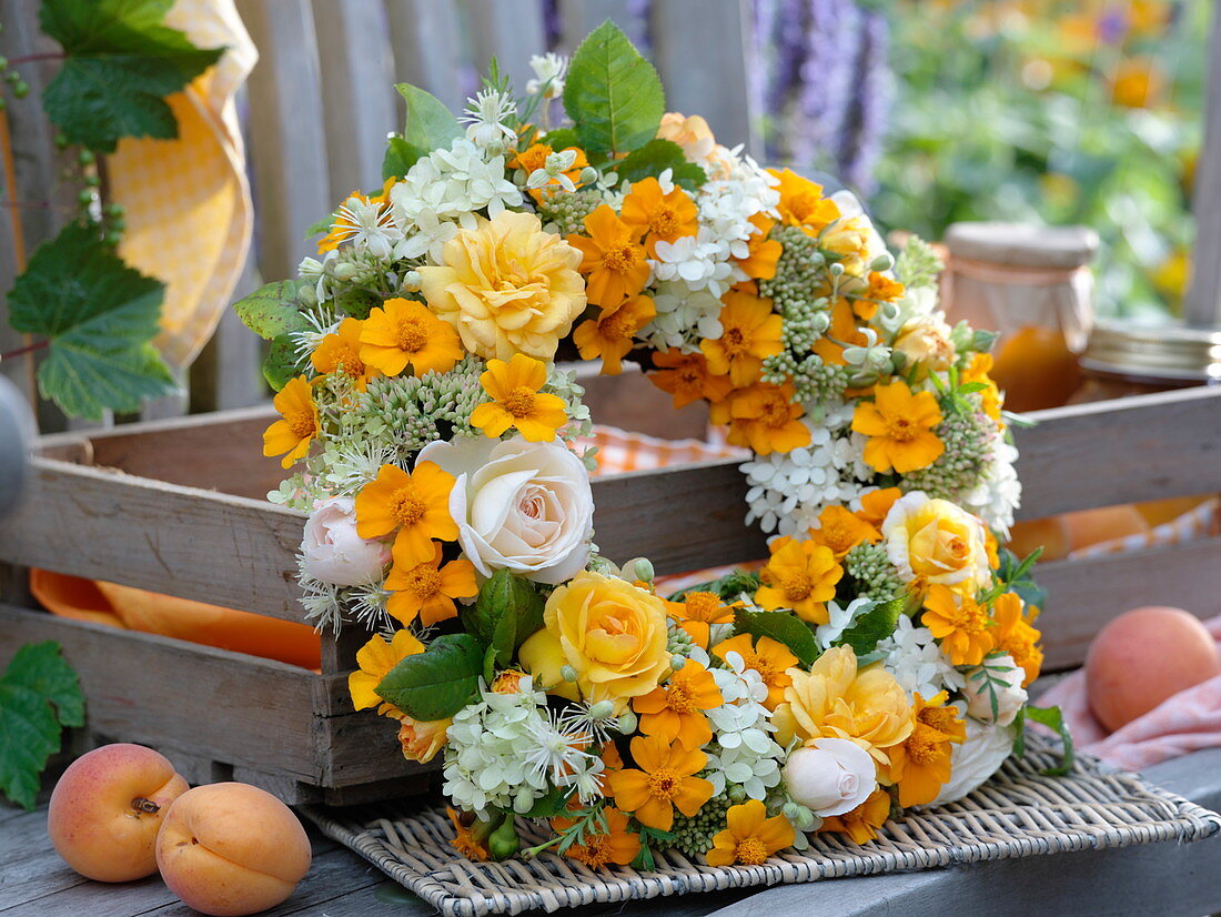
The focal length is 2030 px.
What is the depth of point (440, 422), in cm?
75.8
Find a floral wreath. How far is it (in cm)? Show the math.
Location: (512, 493)
Opposite edges: (390, 139), (908, 805)
Size in the image = √((908 - 390)² + (805 - 139)²) = 844 px
Physical size ≈ 31.8 cm
Depth = focal length × physical size / size in the image = 2030 × 31.8 / 844 = 76.5 cm
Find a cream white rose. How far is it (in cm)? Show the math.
Location: (517, 505)
Opposite edges: (434, 442), (587, 561)
Size in the image = √((587 - 434)² + (561 - 442)²) = 194 px
Physical size ≈ 6.9 cm
Depth = focal length × physical size / size in the image = 2030 × 6.9 / 194 = 72.2 cm
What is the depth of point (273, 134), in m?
1.118
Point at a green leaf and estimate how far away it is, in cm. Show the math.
Location: (92, 326)
Opposite edges: (56, 239), (125, 410)
Size in the image = √((125 - 56)² + (410 - 239)²) = 184 px
Physical size ≈ 8.7 cm
Depth = focal length × physical size / size in the image = 2030 × 8.7 / 184 = 96.0 cm
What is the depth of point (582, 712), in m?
0.732
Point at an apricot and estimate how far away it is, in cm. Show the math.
Location: (112, 810)
Opposite edges: (80, 872), (147, 748)
Size in the image = √((147 - 80)² + (872 - 748)²) = 141 px
Physical size ≈ 5.3 cm
Depth = focal length × physical size / size in the image = 2030 × 5.3 / 141 = 76.3 cm
